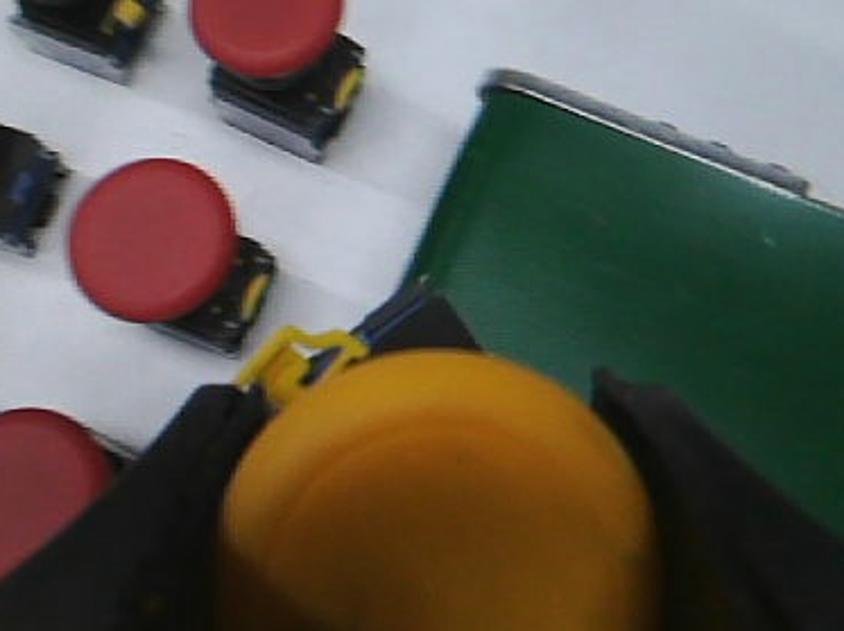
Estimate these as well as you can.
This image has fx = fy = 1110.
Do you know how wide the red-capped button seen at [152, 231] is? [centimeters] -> I'd estimate 3.7cm.
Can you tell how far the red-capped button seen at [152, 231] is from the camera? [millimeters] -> About 253mm from the camera.
